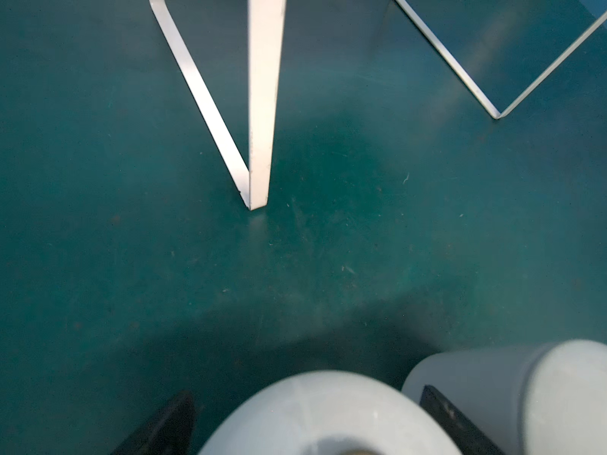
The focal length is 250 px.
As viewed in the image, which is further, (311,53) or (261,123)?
(311,53)

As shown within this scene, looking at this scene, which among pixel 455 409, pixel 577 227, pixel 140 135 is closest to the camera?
pixel 455 409

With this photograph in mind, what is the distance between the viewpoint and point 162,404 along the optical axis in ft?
0.372

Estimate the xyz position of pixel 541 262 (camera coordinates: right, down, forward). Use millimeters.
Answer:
(190, 27, 199)

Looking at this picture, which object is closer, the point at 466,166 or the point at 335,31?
the point at 466,166

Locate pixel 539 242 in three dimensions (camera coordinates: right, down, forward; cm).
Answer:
(19.6, 1.2, 20.8)

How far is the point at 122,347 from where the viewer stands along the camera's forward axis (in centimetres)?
12.0

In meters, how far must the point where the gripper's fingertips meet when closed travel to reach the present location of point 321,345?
0.048

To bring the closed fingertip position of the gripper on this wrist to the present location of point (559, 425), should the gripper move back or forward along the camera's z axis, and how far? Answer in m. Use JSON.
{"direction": "back", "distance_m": 0.023}

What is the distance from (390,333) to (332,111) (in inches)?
6.59

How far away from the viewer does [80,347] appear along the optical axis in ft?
0.381

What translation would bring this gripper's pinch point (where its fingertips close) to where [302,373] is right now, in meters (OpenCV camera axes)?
(-0.002, 0.016, 0.039)

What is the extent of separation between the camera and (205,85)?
0.199m

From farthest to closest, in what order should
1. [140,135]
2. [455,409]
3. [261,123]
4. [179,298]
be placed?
1. [140,135]
2. [179,298]
3. [261,123]
4. [455,409]

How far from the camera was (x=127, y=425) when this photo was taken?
108 millimetres

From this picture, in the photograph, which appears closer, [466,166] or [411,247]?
[411,247]

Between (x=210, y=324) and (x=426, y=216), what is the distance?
165mm

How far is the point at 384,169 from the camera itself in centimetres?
20.4

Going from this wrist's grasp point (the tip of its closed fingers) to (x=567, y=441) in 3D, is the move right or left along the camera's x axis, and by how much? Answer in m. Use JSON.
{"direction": "right", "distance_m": 0.073}

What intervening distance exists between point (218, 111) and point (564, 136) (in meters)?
0.364

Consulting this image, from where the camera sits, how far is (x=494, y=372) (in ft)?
0.293

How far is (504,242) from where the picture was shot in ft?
0.657

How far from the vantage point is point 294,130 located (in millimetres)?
201

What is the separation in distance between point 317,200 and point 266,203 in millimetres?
37

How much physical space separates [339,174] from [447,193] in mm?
92

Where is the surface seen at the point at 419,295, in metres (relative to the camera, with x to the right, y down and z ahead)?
(0.076, 0.042, 0.164)

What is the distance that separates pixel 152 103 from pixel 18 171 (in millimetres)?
83
